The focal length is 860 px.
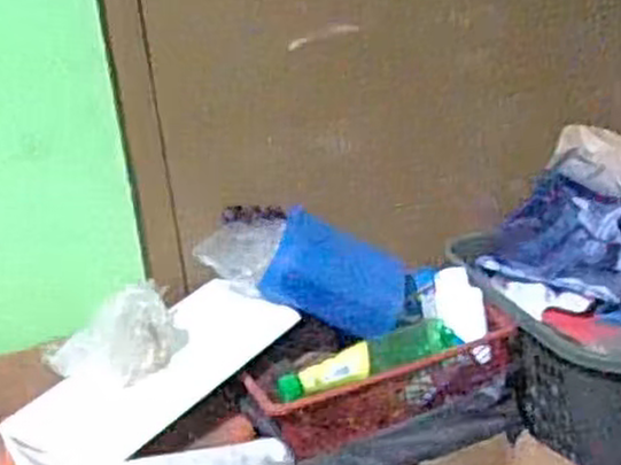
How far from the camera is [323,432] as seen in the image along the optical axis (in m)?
1.02

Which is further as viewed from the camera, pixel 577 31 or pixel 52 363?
pixel 577 31

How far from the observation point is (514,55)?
1303 mm

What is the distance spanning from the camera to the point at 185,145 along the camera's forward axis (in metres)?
1.15

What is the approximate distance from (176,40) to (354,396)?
49.9 cm

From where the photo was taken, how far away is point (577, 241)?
48.54 inches

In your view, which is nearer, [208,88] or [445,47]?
[208,88]

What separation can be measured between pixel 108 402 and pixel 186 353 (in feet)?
0.35

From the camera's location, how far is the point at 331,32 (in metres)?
1.22

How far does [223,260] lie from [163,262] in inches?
4.80

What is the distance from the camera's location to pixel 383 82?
128.3 cm

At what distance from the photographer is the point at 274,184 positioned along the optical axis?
126.2cm

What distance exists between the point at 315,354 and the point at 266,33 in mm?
442

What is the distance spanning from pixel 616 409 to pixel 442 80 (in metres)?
0.56

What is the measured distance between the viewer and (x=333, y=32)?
122.2cm

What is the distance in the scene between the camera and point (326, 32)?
121.8 cm

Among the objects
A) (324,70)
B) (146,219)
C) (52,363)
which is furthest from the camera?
(324,70)

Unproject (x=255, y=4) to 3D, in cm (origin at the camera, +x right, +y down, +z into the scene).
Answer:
(-7.4, -30.7, 115.2)

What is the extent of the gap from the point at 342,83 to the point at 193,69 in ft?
0.78

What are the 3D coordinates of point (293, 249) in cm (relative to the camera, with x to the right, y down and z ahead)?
(-2.2, 2.2, 109.3)

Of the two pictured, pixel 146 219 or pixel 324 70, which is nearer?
pixel 146 219

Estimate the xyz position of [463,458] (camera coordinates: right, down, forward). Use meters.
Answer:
(0.185, 0.273, 1.041)

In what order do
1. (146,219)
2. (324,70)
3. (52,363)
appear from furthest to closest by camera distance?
(324,70) → (146,219) → (52,363)
